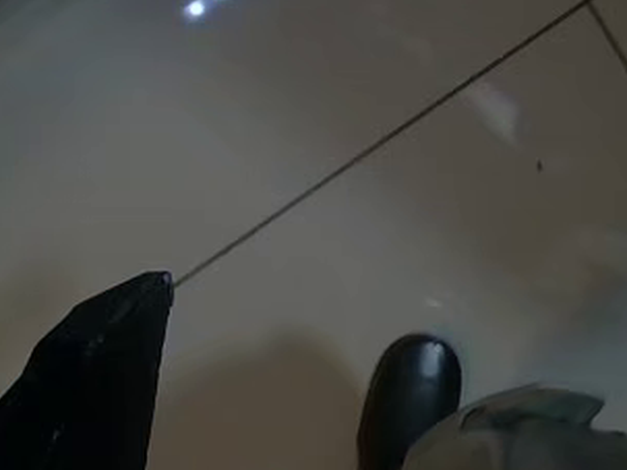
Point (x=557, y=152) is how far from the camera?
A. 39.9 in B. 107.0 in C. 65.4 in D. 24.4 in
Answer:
D
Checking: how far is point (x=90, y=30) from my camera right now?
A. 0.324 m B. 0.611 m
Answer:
B
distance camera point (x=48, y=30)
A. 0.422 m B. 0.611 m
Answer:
B
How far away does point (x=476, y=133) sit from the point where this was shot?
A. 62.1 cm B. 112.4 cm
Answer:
A
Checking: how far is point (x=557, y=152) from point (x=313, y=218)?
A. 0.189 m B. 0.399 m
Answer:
A
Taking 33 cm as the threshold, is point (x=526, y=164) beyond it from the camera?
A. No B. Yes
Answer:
B
